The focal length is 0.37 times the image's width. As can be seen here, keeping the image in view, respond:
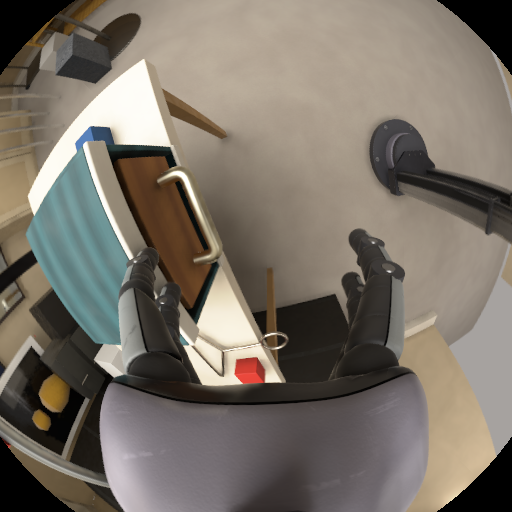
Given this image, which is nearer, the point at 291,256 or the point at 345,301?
the point at 291,256

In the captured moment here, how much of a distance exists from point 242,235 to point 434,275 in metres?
1.786

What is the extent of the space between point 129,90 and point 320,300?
4.751 ft

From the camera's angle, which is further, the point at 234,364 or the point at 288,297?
the point at 288,297

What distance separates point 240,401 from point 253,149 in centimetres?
104.7

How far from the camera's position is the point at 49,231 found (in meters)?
0.111

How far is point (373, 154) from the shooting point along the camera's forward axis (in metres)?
0.805

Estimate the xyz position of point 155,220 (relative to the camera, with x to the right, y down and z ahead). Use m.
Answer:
(-0.099, -0.035, 0.166)

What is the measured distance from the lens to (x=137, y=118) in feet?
0.657

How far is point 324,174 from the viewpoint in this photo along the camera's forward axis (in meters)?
0.932

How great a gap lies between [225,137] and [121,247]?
0.973 metres

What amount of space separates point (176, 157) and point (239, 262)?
101.4 centimetres

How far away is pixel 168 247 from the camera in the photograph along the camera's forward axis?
0.180 meters

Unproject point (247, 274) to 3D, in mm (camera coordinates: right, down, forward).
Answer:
(-57, 124, 1259)

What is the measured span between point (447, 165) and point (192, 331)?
1.770m

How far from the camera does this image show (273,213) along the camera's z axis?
3.466ft

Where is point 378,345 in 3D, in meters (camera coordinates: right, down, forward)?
(0.033, 0.024, 0.039)

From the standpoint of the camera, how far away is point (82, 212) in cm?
10.2

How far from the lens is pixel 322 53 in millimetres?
567

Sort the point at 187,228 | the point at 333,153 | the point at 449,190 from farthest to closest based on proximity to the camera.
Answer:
the point at 333,153 → the point at 449,190 → the point at 187,228

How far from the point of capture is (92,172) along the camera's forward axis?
88 millimetres

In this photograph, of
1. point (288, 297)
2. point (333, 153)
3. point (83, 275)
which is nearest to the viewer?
point (83, 275)
